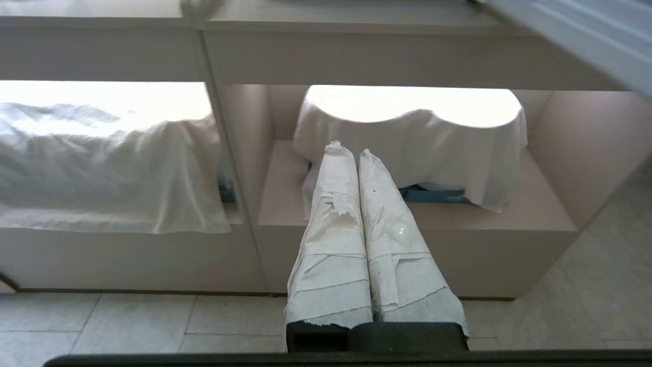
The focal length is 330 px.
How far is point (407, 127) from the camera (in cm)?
74.1
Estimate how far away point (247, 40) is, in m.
0.494
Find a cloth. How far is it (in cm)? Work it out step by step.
Position in the image: (444, 134)
Endpoints: (303, 103), (520, 155)
Apparent span = sqrt((520 - 303)^2 + (155 - 103)^2) = 223 px
True span: about 52.6 cm
Distance from the camera = focal length * true span / apparent span = 330 * 52.6 / 223 = 77.8 cm
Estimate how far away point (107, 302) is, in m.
1.090
